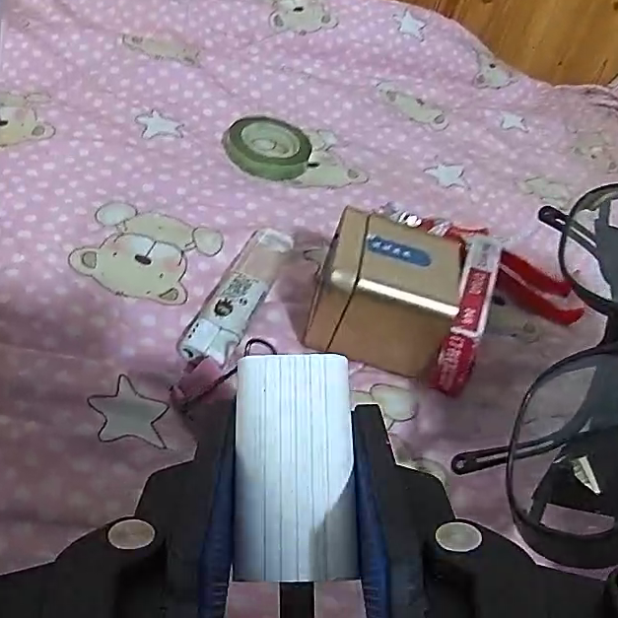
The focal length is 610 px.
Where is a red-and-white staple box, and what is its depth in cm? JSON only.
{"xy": [466, 325], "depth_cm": 22.8}
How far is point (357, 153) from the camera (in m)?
0.365
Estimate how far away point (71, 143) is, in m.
0.304
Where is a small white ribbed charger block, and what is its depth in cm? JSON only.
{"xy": [294, 463], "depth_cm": 10.0}
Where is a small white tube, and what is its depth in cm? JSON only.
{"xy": [240, 296], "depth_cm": 24.8}
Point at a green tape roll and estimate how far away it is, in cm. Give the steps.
Location: (269, 148)
Opposite edges: (226, 133), (312, 165)
Size in pixels = √((312 − 226)² + (165 − 133)²) = 92 px
Physical size ≈ 5.1 cm
Distance from the camera = focal length × physical size / size in pixels = 610 × 5.1 / 92 = 33.8 cm
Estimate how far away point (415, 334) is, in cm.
23.3
